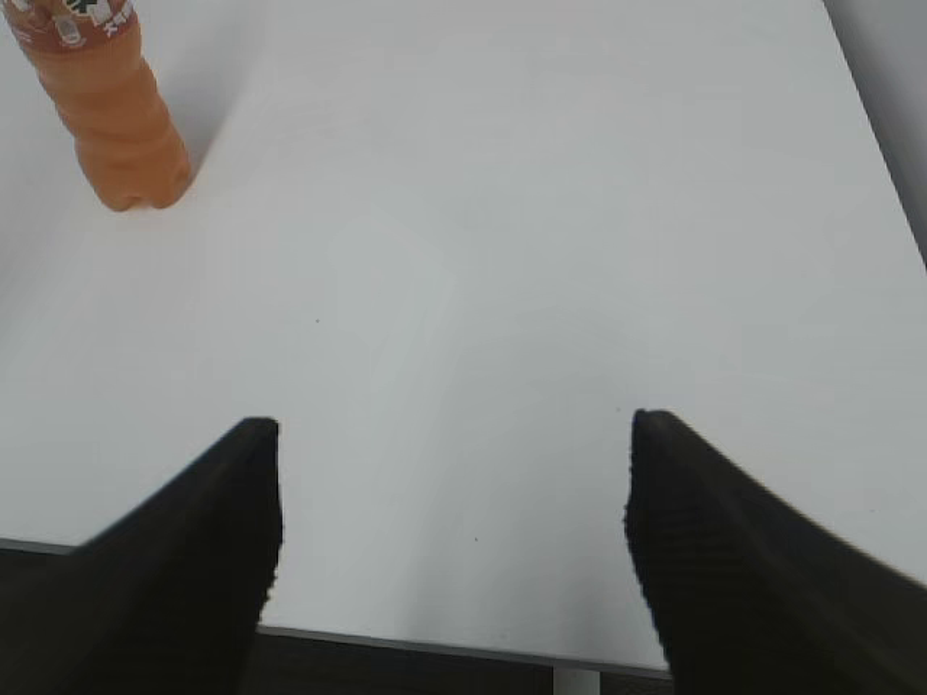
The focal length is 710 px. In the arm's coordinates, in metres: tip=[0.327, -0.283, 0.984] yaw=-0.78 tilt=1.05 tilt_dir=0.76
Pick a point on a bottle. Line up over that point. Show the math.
Bottle: pixel (81, 44)
Where the gripper would land: (418, 693)
Gap right in the image ≈ -0.162 m
Gap up in the image ≈ 0.245 m
Image right, in the arm's axes = (cos(yaw), sin(yaw)) = (cos(-0.78), sin(-0.78)) = (0.711, -0.703)
Image up, in the arm's axes = (-sin(yaw), cos(yaw)) = (0.703, 0.711)
Move = gap right * image right + gap up * image up = -0.162 * (0.711, -0.703) + 0.245 * (0.703, 0.711) = (0.057, 0.288) m
Goal = tip + move = (0.327, -0.283) + (0.057, 0.288) = (0.384, 0.005) m
Length of the move = sqrt(0.057^2 + 0.288^2) = 0.294 m
Lined up before the move (within 0.02 m)? 0.294 >= 0.02, so no
